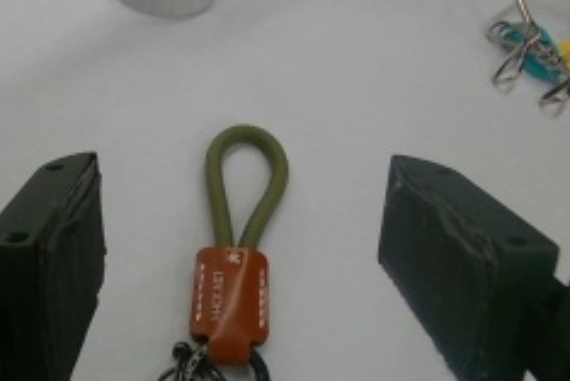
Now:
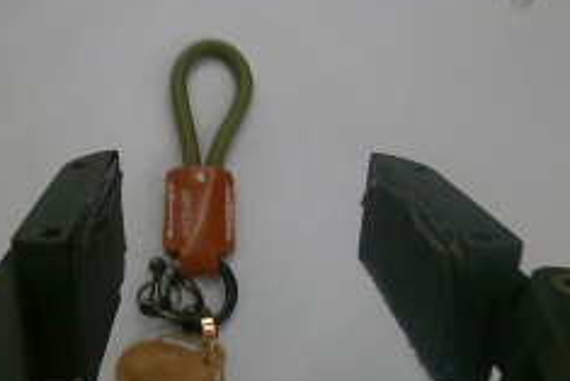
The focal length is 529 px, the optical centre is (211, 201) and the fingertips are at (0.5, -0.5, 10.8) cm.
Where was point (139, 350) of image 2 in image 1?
out of view
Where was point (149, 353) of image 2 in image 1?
out of view
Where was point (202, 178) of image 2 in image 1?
[235, 259]
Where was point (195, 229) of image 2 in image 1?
[226, 312]
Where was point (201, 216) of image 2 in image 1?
[233, 299]
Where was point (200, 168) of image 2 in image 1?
[233, 249]
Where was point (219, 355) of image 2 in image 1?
out of view
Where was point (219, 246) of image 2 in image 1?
[251, 333]
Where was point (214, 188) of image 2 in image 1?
[248, 270]
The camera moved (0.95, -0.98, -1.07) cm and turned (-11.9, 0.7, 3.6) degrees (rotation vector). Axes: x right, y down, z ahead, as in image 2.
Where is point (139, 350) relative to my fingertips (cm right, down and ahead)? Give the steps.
Match in image 1: out of view, so can't triangulate
Depth by eye ≈ 16.9 cm
Right of the camera = (x - centre x) * depth / focal length = (139 - 211) * 16.9 / 529 = -2.3 cm
Down from the camera = (y - centre y) * depth / focal length = (350 - 201) * 16.9 / 529 = 4.8 cm
From the fingertips = (right, down, depth) - fingertips = (-2.3, 4.8, 16.9) - (0.5, -0.5, 10.8) = (-2.8, 5.3, 6.1) cm
Between the fingers? no
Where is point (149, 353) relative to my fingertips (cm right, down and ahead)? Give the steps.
Match in image 1: out of view, so can't triangulate
Depth by eye ≈ 16.9 cm
Right of the camera = (x - centre x) * depth / focal length = (149 - 211) * 16.9 / 529 = -2.0 cm
Down from the camera = (y - centre y) * depth / focal length = (353 - 201) * 16.9 / 529 = 4.9 cm
From the fingertips = (right, down, depth) - fingertips = (-2.0, 4.9, 16.9) - (0.5, -0.5, 10.8) = (-2.5, 5.4, 6.1) cm
Between the fingers? no
